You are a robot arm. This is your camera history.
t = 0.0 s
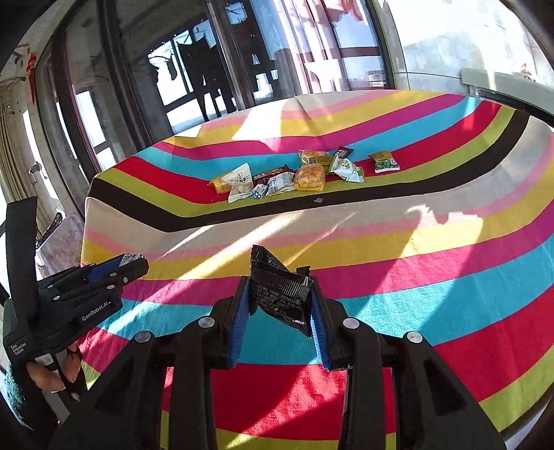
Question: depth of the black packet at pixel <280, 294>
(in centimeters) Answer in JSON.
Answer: {"estimate_cm": 10.9}

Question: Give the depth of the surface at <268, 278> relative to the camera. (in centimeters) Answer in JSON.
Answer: {"estimate_cm": 11.1}

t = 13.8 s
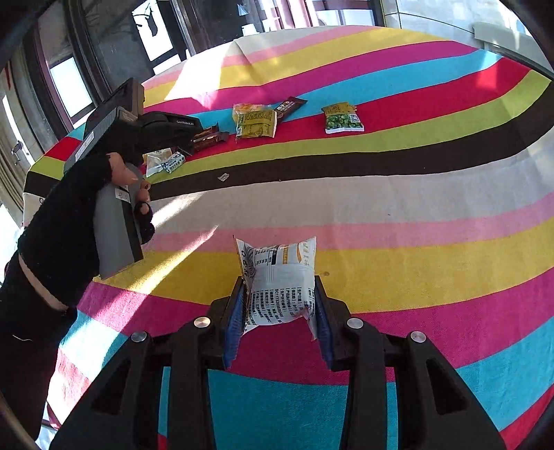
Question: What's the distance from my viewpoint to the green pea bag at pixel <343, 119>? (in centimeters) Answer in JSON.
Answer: {"estimate_cm": 23.8}

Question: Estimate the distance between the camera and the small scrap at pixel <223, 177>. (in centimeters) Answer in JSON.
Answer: {"estimate_cm": 23.8}

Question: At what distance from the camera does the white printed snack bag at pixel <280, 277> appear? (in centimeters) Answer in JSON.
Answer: {"estimate_cm": 9.8}

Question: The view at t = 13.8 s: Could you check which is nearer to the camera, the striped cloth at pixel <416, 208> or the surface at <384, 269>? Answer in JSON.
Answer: {"estimate": "surface at <384, 269>"}

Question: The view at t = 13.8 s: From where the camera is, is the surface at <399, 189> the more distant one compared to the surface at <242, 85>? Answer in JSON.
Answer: {"estimate": false}

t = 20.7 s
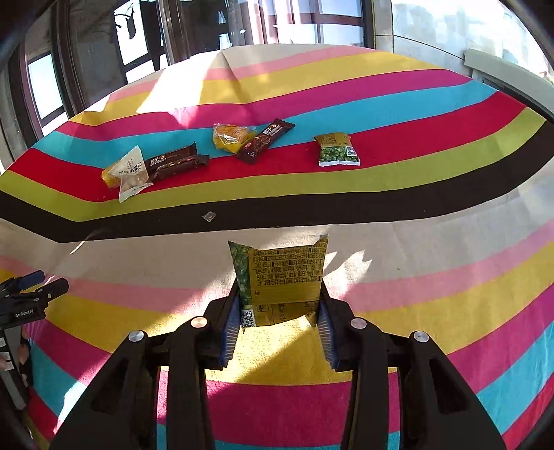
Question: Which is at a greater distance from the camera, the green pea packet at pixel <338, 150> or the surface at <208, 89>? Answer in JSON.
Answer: {"estimate": "surface at <208, 89>"}

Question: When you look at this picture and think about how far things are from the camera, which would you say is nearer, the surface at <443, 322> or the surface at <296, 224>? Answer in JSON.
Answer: {"estimate": "surface at <443, 322>"}

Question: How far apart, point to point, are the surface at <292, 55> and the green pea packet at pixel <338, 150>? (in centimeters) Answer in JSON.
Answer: {"estimate_cm": 19.4}

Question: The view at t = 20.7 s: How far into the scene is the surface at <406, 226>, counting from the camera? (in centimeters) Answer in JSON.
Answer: {"estimate_cm": 17.4}

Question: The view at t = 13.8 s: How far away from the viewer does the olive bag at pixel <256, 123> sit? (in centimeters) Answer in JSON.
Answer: {"estimate_cm": 27.8}

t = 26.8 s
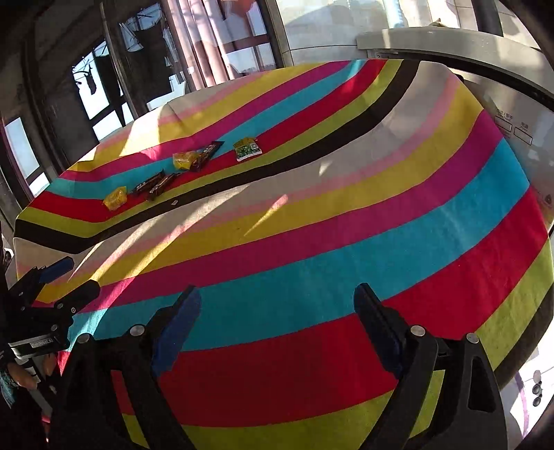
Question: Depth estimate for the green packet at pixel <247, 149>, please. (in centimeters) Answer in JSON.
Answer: {"estimate_cm": 38.2}

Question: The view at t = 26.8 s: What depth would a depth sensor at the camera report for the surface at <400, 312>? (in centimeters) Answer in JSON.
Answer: {"estimate_cm": 13.4}

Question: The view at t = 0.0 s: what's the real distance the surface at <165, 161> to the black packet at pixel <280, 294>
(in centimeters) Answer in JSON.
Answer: {"estimate_cm": 48.4}

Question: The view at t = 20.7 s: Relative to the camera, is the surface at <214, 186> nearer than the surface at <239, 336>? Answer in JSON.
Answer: {"estimate": false}

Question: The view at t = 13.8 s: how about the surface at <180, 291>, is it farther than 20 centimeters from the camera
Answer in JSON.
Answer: {"estimate": false}

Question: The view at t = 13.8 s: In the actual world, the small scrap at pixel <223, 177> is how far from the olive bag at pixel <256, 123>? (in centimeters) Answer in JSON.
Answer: {"estimate_cm": 10.5}

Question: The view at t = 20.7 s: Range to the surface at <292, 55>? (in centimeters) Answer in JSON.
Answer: {"estimate_cm": 25.9}

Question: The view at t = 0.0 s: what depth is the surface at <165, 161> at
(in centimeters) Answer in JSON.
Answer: {"estimate_cm": 45.1}

